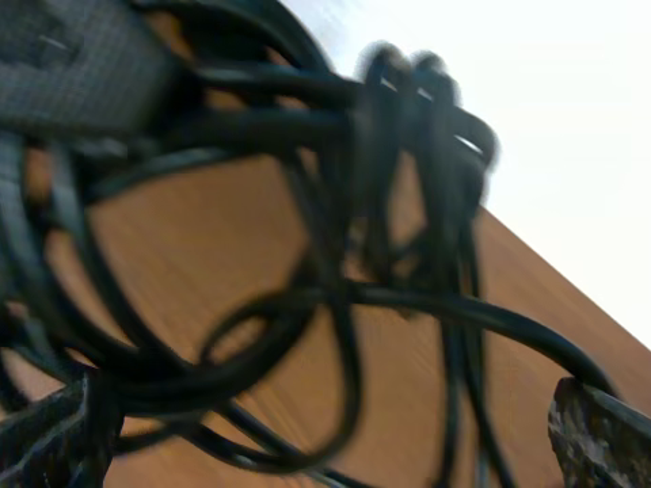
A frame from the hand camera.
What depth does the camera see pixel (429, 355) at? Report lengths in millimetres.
469 mm.
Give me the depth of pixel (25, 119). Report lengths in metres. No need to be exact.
0.07 m.
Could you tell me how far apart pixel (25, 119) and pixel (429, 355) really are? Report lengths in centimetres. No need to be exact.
45 cm.
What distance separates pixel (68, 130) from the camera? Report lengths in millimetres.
71 mm.
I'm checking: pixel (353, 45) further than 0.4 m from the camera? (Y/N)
Y.
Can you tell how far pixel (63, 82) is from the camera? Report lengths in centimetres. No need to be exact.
7 cm.
